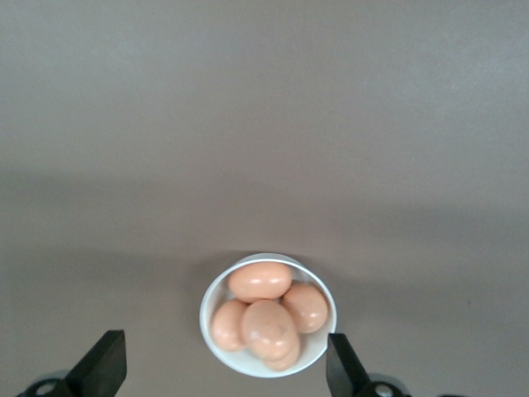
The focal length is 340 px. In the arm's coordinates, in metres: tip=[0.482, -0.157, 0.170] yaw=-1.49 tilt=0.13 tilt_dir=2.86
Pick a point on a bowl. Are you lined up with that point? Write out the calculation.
Bowl: pixel (242, 360)
Where the gripper would land: (246, 234)
Offset right in the image ≈ -0.004 m
Offset up in the image ≈ -0.110 m
Image right, in the arm's axes = (cos(yaw), sin(yaw)) = (cos(-1.49), sin(-1.49)) = (0.081, -0.997)
Image up, in the arm's axes = (-sin(yaw), cos(yaw)) = (0.997, 0.081)
Move = offset right × image right + offset up × image up = -0.004 × (0.081, -0.997) + (-0.110) × (0.997, 0.081) = (-0.110, -0.005) m
New position = tip + move = (0.482, -0.157) + (-0.110, -0.005) = (0.372, -0.162) m
Length of the move = √((-0.110)² + (-0.005)²) = 0.110 m
Lined up (within 0.02 m)? 0.110 ≥ 0.02, so no
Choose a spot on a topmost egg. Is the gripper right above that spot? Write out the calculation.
Topmost egg: pixel (260, 280)
Where the gripper would land: (246, 234)
Offset right in the image ≈ 0.014 m
Offset up in the image ≈ -0.031 m
Image right, in the arm's axes = (cos(yaw), sin(yaw)) = (cos(-1.49), sin(-1.49)) = (0.081, -0.997)
Image up, in the arm's axes = (-sin(yaw), cos(yaw)) = (0.997, 0.081)
Move = offset right × image right + offset up × image up = 0.014 × (0.081, -0.997) + (-0.031) × (0.997, 0.081) = (-0.030, -0.016) m
New position = tip + move = (0.482, -0.157) + (-0.030, -0.016) = (0.452, -0.173) m
Length of the move = √((-0.030)² + (-0.016)²) = 0.034 m
Lined up (within 0.02 m)? 0.034 ≥ 0.02, so no
